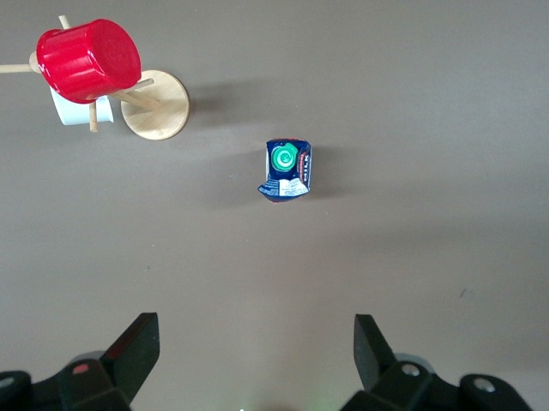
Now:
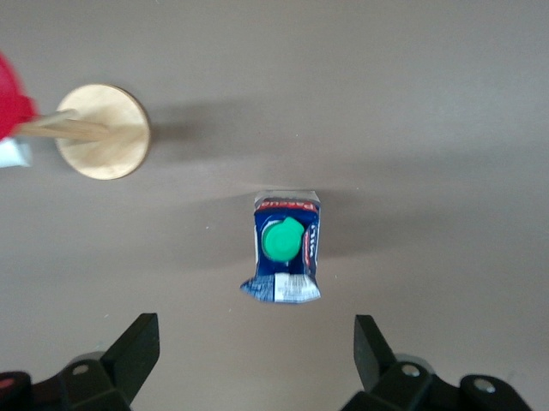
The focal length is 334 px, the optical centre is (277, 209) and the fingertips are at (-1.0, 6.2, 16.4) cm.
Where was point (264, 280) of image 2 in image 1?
[273, 183]
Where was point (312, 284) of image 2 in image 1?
[303, 185]
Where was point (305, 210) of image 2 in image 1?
[299, 140]
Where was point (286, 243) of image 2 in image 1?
[286, 159]
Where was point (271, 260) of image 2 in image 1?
[277, 170]
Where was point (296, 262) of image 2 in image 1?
[293, 171]
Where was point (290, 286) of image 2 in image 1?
[289, 188]
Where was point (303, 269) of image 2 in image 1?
[297, 175]
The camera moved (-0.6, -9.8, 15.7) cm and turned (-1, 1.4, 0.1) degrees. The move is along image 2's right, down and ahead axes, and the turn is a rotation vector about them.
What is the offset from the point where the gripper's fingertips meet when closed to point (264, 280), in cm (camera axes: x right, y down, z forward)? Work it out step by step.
Match in image 1: (273, 183)
Lens distortion: small
With the camera's turn undone = (273, 183) rotated by (1, -1.4, -0.1) degrees = (265, 177)
Parallax in y = 177 - 280 = -103 px
Pixels from centre = 177 - 209 = -32 px
Depth = (focal length * move down - pixels from centre * move ahead) / parallax = (334 * (-9.8) - (-32) * 15.7) / (-103) = (-3273.2 - (-502.4)) / (-103) = -2770.8 / (-103) = 26.9 cm
Right of the camera = (x - centre x) * depth / focal length = (264 - 277) * 26.9 / 334 = -1.0 cm
Down from the camera = (y - centre y) * depth / focal length = (280 - 209) * 26.9 / 334 = 5.7 cm
Offset = (right, down, depth) - fingertips = (-1.0, 5.7, 26.9) - (-1.0, 6.2, 16.4) = (0.0, -0.5, 10.5) cm
Between the fingers? no
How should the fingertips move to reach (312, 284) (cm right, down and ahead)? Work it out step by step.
Match in image 1: (303, 185)
Lens distortion: small
With the camera's turn undone = (303, 185) rotated by (1, -1.4, -0.1) degrees = (295, 179)
Parallax in y = 179 - 284 = -105 px
Pixels from centre = 179 - 209 = -30 px
Depth = (focal length * move down - pixels from centre * move ahead) / parallax = (334 * (-9.8) - (-30) * 15.7) / (-105) = (-3273.2 - (-471)) / (-105) = -2802.2 / (-105) = 26.7 cm
Right of the camera = (x - centre x) * depth / focal length = (312 - 277) * 26.7 / 334 = 2.8 cm
Down from the camera = (y - centre y) * depth / focal length = (284 - 209) * 26.7 / 334 = 6.0 cm
Offset = (right, down, depth) - fingertips = (2.8, 6.0, 26.7) - (-1.0, 6.2, 16.4) = (3.8, -0.2, 10.3) cm
Between the fingers? no
